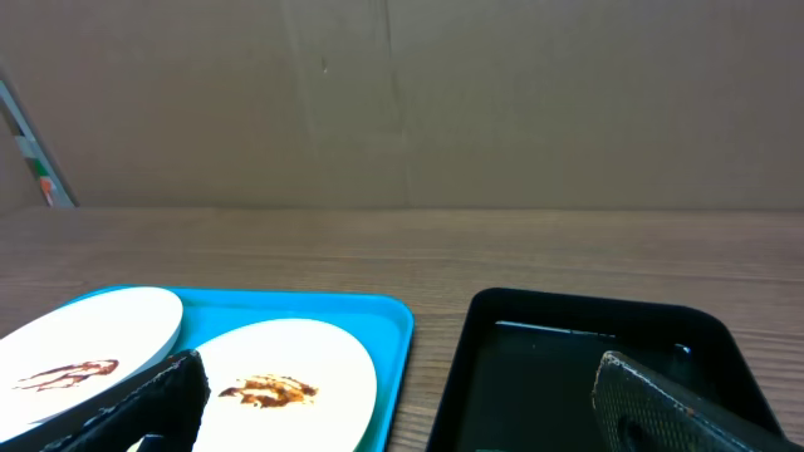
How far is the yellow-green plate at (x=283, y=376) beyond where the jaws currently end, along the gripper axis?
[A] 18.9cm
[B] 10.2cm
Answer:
A
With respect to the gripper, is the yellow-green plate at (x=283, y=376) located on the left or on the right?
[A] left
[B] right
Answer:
A
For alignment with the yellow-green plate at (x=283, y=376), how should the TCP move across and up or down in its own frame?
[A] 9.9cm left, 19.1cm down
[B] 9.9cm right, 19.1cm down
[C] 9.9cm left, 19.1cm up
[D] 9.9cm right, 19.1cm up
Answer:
A
